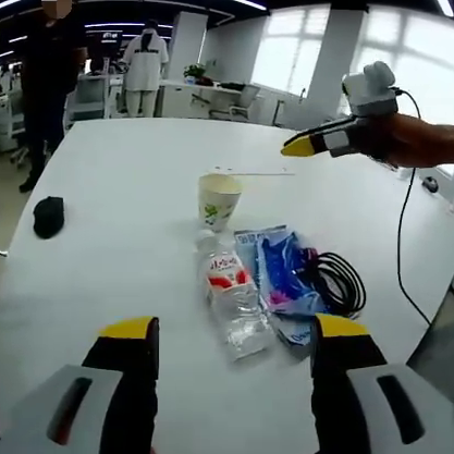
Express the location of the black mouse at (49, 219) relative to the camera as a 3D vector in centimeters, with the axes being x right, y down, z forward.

(-30.1, 0.1, 28.5)

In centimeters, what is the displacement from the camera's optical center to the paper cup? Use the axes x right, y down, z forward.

(-2.5, -4.8, 37.8)

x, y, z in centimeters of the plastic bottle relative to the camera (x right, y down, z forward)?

(-1.0, 6.8, 24.8)

